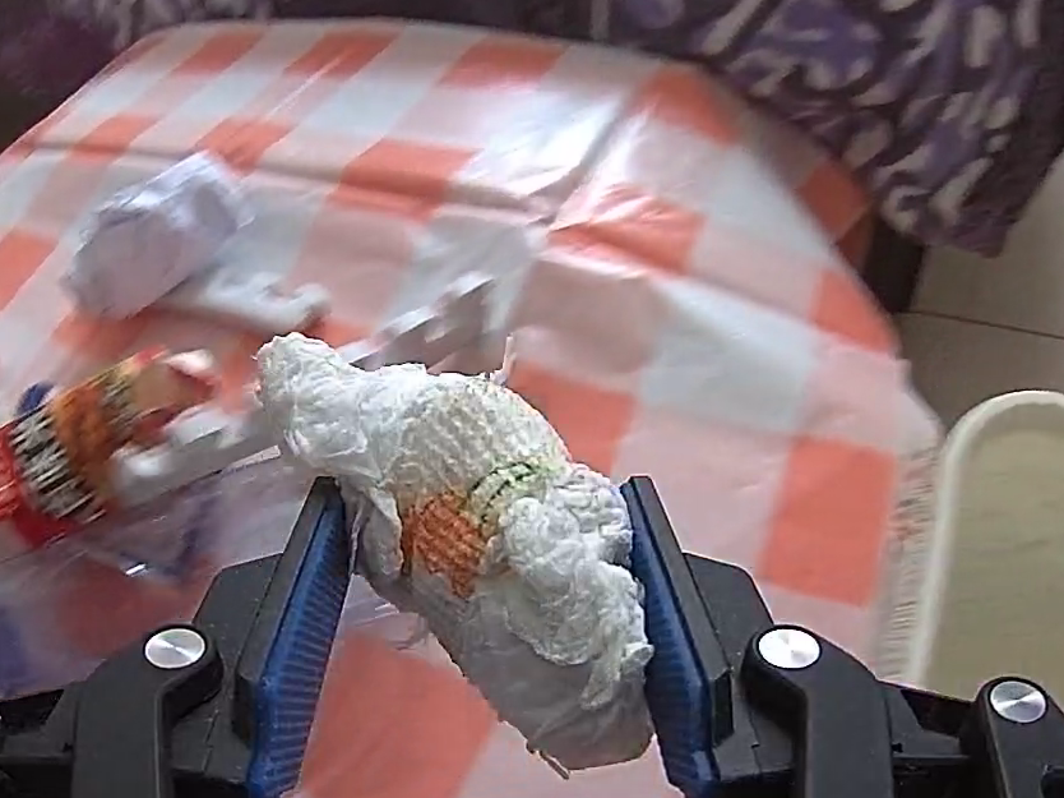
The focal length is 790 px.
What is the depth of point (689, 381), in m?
0.274
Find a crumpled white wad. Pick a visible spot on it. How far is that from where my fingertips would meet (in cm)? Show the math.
Where the fingertips would meet: pixel (494, 525), depth ≈ 12.9 cm
Crumpled white wad: pixel (476, 535), depth ≈ 9.8 cm
Ahead = object depth - fingertip depth = 9.8 - 12.9 = -3.1 cm
Right of the fingertips ≈ -0.3 cm
Down from the fingertips ≈ -0.7 cm
Straight-line distance = sqrt(ahead^2 + right^2 + down^2) = sqrt((-3.1)^2 + (-0.3)^2 + (-0.7)^2) = 3.2 cm
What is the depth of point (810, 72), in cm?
42.2
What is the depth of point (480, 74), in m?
0.436
